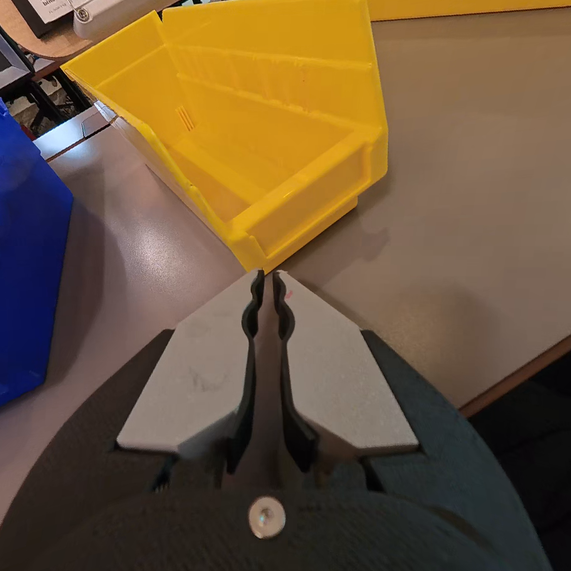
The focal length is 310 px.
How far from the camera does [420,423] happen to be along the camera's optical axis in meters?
0.069

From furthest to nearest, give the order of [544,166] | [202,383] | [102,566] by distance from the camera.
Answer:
1. [544,166]
2. [202,383]
3. [102,566]

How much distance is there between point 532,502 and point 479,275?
0.184m

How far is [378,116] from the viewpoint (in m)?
0.158

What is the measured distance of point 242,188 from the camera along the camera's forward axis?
0.819ft

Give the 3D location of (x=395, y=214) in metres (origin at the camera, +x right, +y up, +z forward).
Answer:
(0.066, 0.043, 0.194)

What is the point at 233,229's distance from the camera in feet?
0.476

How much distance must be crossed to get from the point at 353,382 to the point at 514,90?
265 millimetres

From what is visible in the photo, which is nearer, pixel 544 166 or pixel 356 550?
pixel 356 550

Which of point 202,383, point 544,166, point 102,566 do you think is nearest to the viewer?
point 102,566

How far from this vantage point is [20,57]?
641 mm

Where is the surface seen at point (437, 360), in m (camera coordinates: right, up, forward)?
(0.065, -0.033, 0.135)

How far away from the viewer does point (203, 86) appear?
0.298 metres

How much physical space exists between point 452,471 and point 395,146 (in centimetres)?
22.7

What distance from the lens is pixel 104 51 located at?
30.0 cm

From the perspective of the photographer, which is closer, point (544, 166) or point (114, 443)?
point (114, 443)

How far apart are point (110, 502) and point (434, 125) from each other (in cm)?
27.7

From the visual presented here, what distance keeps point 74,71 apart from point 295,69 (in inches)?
9.60

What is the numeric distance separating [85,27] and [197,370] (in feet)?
1.398

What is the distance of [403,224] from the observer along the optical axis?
187 millimetres

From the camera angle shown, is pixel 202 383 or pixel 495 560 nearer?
pixel 495 560

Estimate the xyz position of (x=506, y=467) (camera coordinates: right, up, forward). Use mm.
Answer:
(165, -137, 234)

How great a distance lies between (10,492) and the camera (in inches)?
5.95
